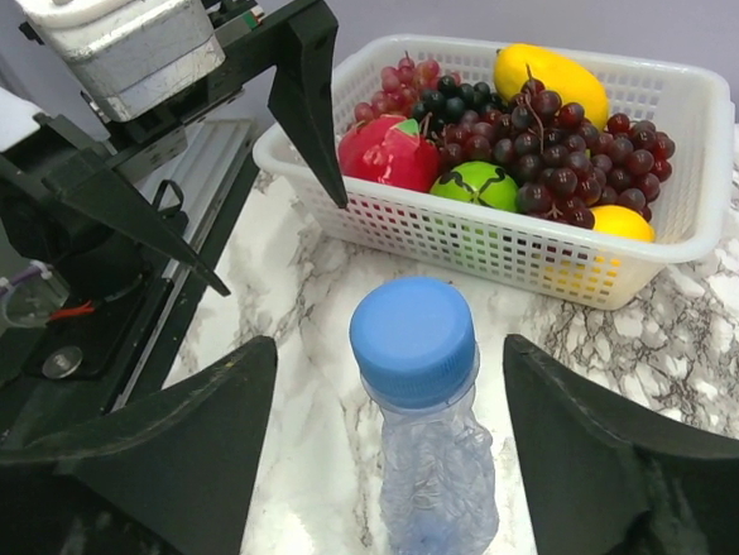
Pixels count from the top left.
### Estimate how far from the lens the blue cap is. Measure in cm. Roughly is fine.
~13cm

